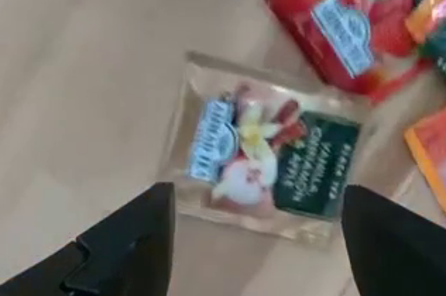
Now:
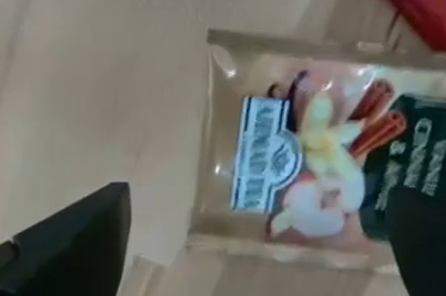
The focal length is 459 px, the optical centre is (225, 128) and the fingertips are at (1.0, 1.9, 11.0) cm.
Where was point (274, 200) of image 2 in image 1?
[216, 173]
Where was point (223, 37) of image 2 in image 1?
[198, 57]
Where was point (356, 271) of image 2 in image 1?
[265, 233]
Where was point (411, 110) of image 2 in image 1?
[310, 121]
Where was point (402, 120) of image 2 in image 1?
[304, 127]
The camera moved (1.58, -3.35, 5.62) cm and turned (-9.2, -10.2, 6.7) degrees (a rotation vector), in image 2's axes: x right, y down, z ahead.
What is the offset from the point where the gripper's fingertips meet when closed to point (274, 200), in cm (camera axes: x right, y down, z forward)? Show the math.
Match in image 1: (216, 173)
Lens distortion: small
Corrected for the turn = (216, 173) rotated by (9.2, 10.2, -6.7) degrees = (299, 95)
Disparity in y = 95 − 200 = -105 px
Pixels from centre = 95 − 128 = -33 px
Depth = (focal length × move down − pixels from centre × move ahead) ÷ disparity = (459 × (-3.35) − (-33) × 5.62) ÷ (-105) = (-1537.65 − (-185.46)) ÷ (-105) = -1352.19 ÷ (-105) = 12.9 cm
Right of the camera = (x − centre x) × depth ÷ focal length = (274 − 225) × 12.9 ÷ 459 = 1.4 cm
Down from the camera = (y − centre y) × depth ÷ focal length = (200 − 128) × 12.9 ÷ 459 = 2.0 cm
Offset = (right, down, depth) − fingertips = (1.4, 2.0, 12.9) − (1.0, 1.9, 11.0) = (0.4, 0.1, 1.9) cm
Is that point where the fingertips would close? no
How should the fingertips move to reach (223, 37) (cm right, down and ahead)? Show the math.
Match in image 1: (198, 57)
Lens distortion: small
Corrected for the turn = (198, 57) rotated by (9.2, 10.2, -6.7) degrees = (268, -23)
Disparity in y = -23 − 37 = -60 px
Pixels from centre = -23 − 128 = -151 px
Depth = (focal length × move down − pixels from centre × move ahead) ÷ disparity = (459 × (-3.35) − (-151) × 5.62) ÷ (-60) = (-1537.65 − (-848.62)) ÷ (-60) = -689.03 ÷ (-60) = 11.5 cm
Right of the camera = (x − centre x) × depth ÷ focal length = (223 − 225) × 11.5 ÷ 459 = -0.1 cm
Down from the camera = (y − centre y) × depth ÷ focal length = (37 − 128) × 11.5 ÷ 459 = -2.3 cm
Offset = (right, down, depth) − fingertips = (-0.1, -2.3, 11.5) − (1.0, 1.9, 11.0) = (-1.1, -4.2, 0.5) cm
Is that point where the fingertips would close? no
